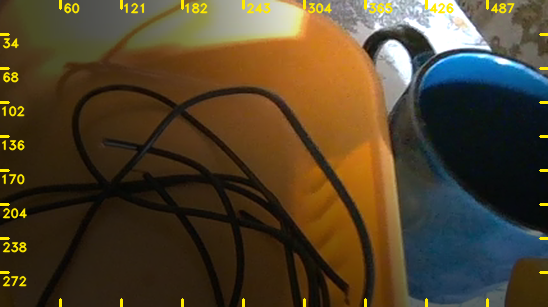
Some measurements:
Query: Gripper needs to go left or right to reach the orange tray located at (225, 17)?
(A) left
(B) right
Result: A
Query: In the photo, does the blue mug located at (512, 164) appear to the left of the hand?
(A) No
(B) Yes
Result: A
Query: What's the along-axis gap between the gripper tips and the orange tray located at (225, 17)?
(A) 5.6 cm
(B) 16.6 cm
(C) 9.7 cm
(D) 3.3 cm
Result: B
